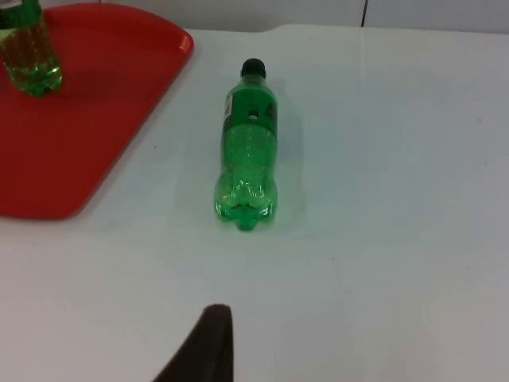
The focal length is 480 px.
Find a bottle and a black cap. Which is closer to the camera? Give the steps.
Bottle: at (246, 191), depth ~ 45.0 cm
Black cap: at (253, 67), depth ~ 59.5 cm
Depths: 45.0 < 59.5
Answer: bottle
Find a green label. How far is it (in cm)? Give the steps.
Pixel: (250, 107)
Opposite edges: (226, 109), (276, 113)
Span in the image = sqrt((276 - 226)**2 + (113 - 109)**2) = 50 px
Real span ~ 5.4 cm
Distance from the camera = focal length * real span / span in the image = 480 * 5.4 / 50 = 51.8 cm
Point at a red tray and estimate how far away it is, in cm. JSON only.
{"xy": [122, 55], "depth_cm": 67.7}
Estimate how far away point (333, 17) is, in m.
0.72
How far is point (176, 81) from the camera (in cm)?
64.3
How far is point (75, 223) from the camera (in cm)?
49.2
